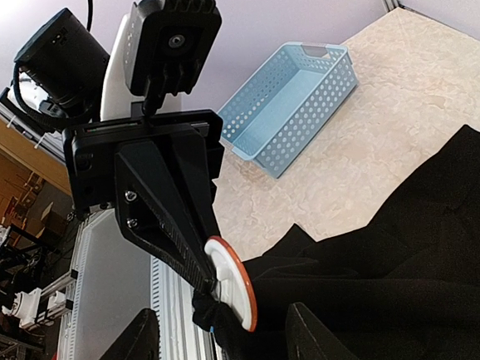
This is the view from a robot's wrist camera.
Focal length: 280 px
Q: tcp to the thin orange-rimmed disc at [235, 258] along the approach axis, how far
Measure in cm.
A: 1.4
